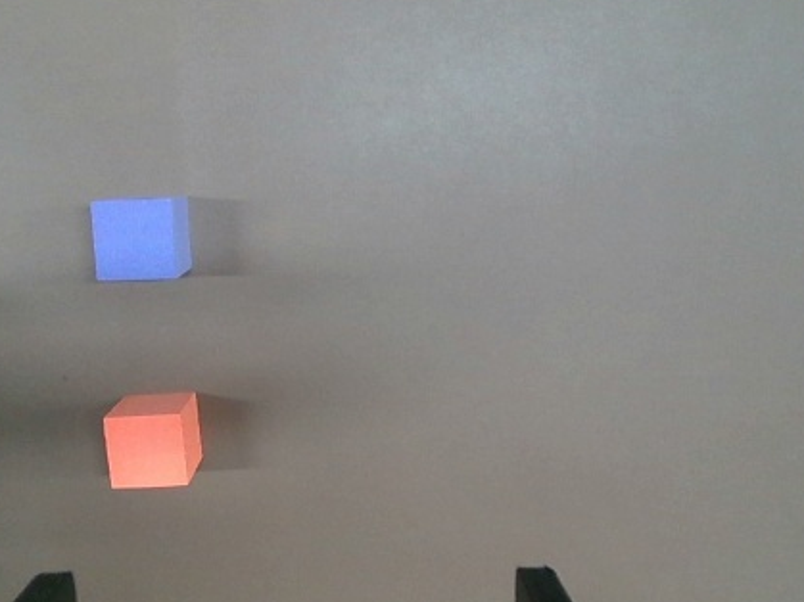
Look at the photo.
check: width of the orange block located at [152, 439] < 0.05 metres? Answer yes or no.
no

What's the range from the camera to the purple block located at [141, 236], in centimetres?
55.2

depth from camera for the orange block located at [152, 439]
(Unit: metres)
0.581

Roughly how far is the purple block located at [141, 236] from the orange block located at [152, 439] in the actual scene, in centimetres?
15.9

